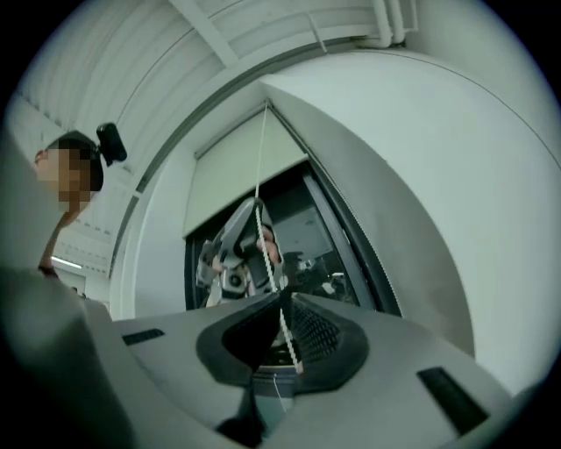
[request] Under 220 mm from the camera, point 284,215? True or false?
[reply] False
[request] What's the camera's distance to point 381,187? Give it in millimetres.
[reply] 145
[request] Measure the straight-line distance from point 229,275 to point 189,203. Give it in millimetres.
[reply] 775
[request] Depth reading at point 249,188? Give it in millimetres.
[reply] 518
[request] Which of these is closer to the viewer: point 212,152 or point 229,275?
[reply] point 229,275
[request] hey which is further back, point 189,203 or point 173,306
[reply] point 189,203
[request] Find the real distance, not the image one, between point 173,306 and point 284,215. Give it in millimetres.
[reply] 665
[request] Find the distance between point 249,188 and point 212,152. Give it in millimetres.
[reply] 682
